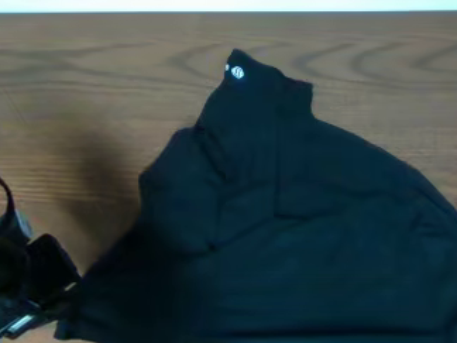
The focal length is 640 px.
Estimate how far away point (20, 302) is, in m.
0.63
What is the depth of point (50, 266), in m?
0.66
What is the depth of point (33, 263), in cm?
63.4
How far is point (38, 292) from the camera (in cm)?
64.4
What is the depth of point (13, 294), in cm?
61.5
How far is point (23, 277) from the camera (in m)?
0.61
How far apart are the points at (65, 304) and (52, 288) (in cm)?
3.0
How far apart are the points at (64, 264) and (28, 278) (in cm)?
4.3
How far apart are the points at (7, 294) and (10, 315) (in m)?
0.05
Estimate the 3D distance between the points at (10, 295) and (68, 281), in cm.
5.7
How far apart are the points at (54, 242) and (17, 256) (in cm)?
6.4
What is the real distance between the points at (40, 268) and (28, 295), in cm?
2.9
